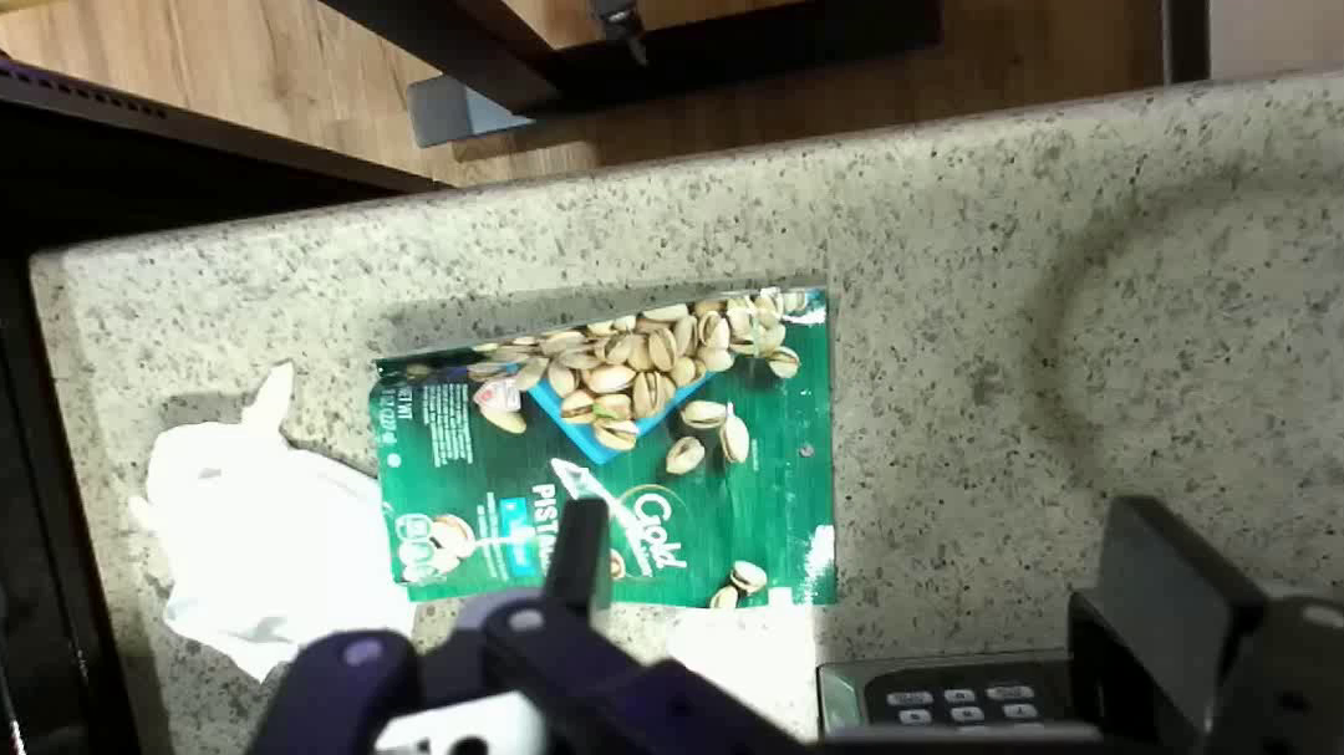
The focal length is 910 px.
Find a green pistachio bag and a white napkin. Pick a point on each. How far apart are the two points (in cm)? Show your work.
Green pistachio bag: pixel (748, 483), depth ≈ 41.0 cm
White napkin: pixel (274, 547), depth ≈ 44.6 cm
Difference across the image ≈ 23.2 cm
Depth difference = 44.6 - 41.0 = 3.6 cm
Straight-line distance = √(difference across the image² + depth difference²) = √(23.2² + 3.6²) = 23.5 cm
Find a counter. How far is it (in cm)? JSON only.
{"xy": [948, 312], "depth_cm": 39.6}
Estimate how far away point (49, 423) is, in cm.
43.8
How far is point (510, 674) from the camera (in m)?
0.108
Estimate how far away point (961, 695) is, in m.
0.348
